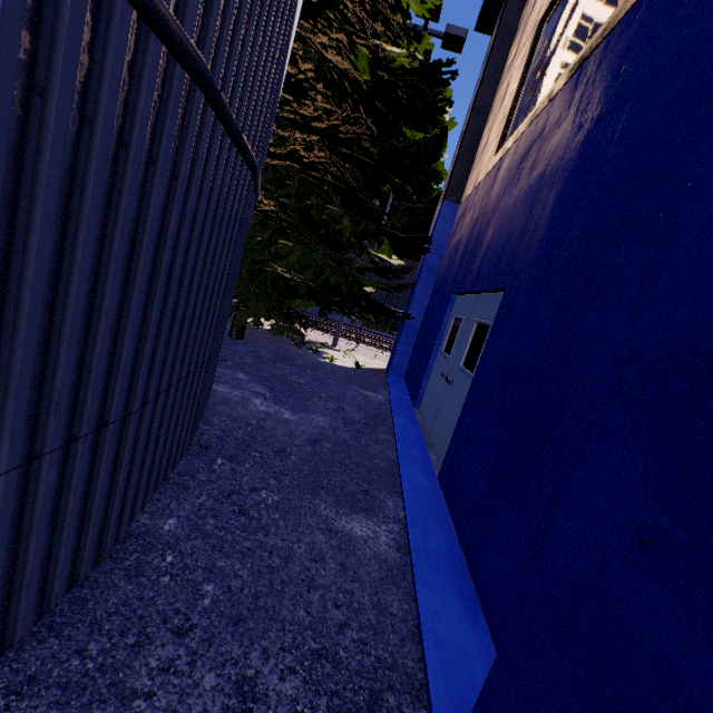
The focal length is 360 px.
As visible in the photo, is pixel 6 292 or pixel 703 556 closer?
pixel 703 556

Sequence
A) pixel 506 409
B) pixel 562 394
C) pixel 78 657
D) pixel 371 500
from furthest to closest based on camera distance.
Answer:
pixel 371 500
pixel 506 409
pixel 562 394
pixel 78 657

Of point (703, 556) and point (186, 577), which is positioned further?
point (186, 577)

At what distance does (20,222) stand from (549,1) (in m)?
9.06

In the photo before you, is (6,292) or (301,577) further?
(301,577)

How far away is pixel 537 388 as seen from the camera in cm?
278

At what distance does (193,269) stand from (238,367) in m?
4.77

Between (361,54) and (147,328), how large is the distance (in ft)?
20.3

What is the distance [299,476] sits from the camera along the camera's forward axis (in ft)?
12.3

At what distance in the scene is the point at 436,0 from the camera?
8312 millimetres

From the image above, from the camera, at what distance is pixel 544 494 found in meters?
2.30

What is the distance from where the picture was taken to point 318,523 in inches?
123

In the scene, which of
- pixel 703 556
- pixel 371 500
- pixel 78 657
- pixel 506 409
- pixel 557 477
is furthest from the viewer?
pixel 371 500

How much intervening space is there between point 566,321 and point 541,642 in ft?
6.91

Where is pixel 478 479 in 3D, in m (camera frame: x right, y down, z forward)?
(1.14, 1.16, 3.35)

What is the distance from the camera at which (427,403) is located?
6.90 meters

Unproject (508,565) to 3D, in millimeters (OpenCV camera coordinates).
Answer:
(1048, 1440, 2457)

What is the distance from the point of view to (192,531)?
260cm

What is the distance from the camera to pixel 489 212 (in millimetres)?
6082

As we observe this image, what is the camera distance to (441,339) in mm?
7289

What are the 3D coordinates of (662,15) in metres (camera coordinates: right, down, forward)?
(2.25, -2.51, 2.62)

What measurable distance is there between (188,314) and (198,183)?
88 cm

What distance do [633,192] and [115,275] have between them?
306cm
